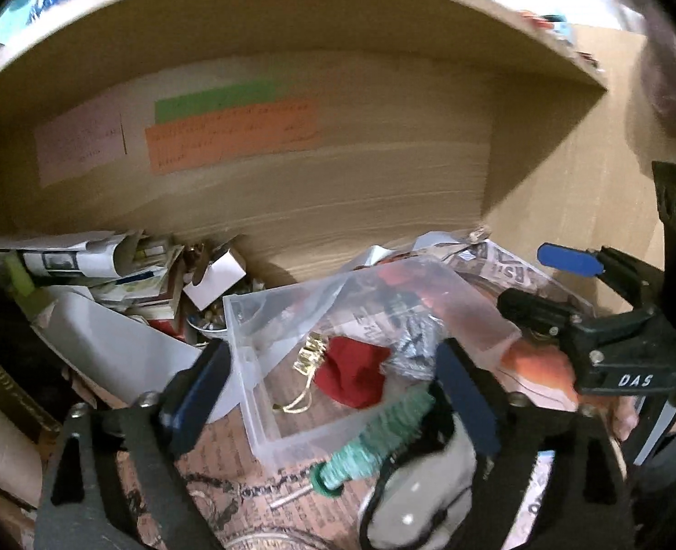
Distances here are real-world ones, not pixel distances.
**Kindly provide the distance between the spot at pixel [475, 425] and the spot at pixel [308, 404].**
~20.9 cm.

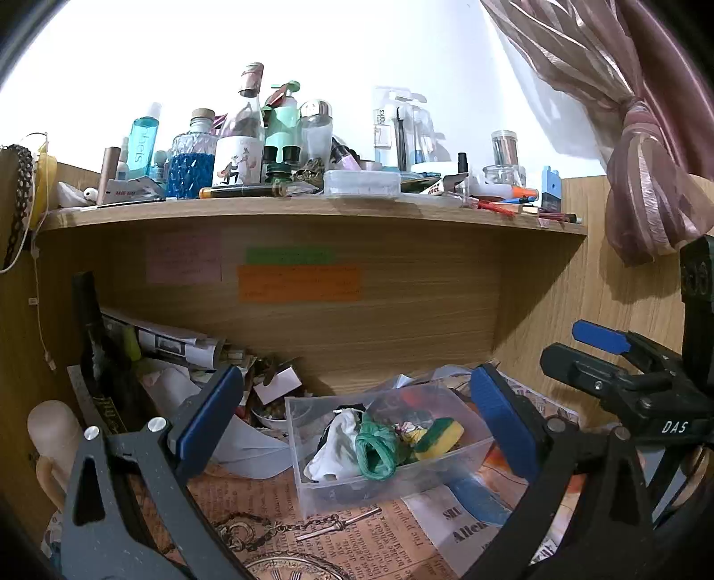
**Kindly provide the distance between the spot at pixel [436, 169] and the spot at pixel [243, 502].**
~46.6 cm.

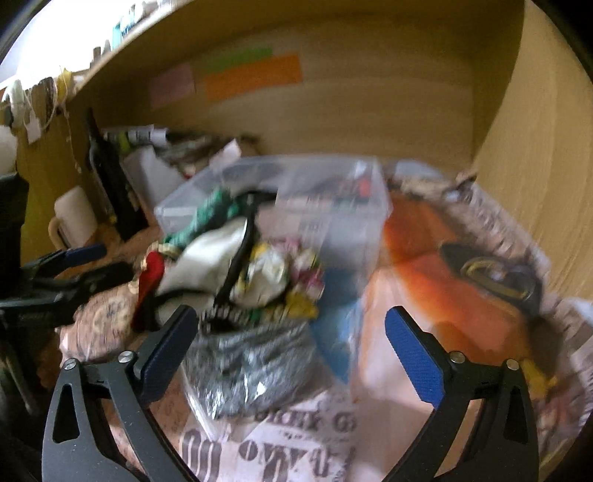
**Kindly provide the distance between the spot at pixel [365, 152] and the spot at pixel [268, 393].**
~40.0 cm.

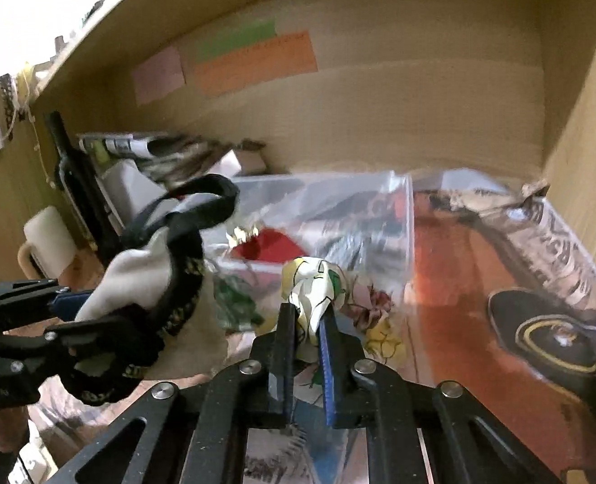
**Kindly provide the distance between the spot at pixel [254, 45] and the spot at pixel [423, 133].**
~27.1 cm.

